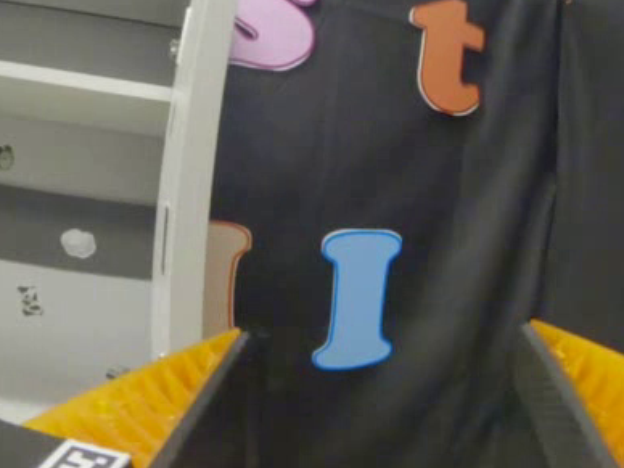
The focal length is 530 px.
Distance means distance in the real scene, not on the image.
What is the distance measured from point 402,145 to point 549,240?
0.39 meters

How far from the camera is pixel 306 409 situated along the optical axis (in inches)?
35.48

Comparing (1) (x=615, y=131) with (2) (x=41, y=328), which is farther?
(1) (x=615, y=131)

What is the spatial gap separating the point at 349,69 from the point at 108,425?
0.84 metres

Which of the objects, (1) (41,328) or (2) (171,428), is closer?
(2) (171,428)

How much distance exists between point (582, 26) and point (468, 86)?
352 mm

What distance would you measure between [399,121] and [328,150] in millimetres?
151

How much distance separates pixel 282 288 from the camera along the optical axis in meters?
0.86

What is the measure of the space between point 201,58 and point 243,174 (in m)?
0.59

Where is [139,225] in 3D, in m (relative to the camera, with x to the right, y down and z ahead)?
(-0.255, -0.004, 0.739)

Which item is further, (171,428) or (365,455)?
(365,455)

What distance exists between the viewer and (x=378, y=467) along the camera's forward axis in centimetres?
94.8

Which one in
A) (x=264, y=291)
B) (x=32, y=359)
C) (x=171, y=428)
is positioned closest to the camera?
(x=171, y=428)

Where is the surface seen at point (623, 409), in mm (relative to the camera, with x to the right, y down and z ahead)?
(67, 50, 97)

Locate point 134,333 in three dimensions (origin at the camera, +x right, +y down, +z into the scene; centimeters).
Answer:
(-27.0, 18.2, 75.0)

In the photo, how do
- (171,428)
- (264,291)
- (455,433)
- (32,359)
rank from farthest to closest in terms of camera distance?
(455,433)
(264,291)
(32,359)
(171,428)

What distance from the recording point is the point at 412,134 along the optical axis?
897 millimetres

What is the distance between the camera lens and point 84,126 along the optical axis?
0.69 m

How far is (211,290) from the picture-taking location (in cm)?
80.9

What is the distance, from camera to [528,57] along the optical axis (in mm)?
980

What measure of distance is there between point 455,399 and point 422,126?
619mm

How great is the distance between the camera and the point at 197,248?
0.744 ft

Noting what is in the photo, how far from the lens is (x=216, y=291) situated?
814 mm
